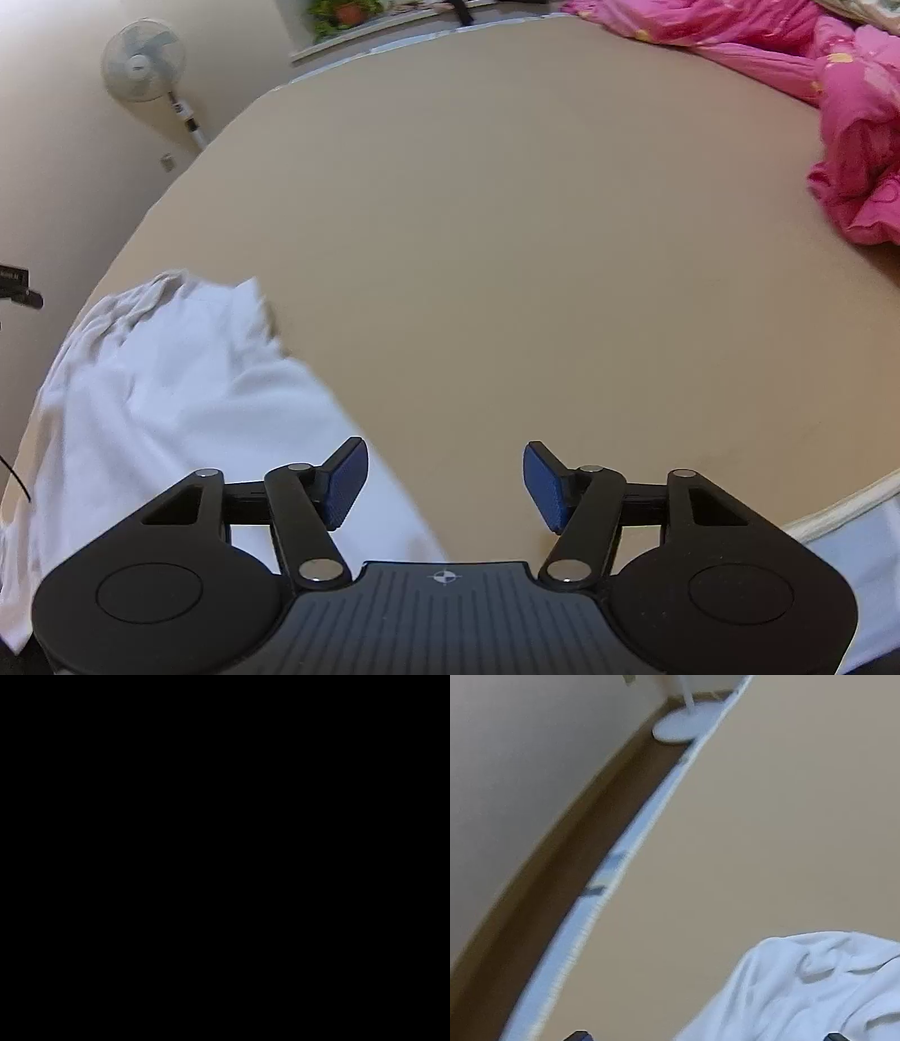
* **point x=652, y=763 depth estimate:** 6.7 ft.
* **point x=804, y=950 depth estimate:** 1.0 ft.
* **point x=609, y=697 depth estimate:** 6.4 ft.
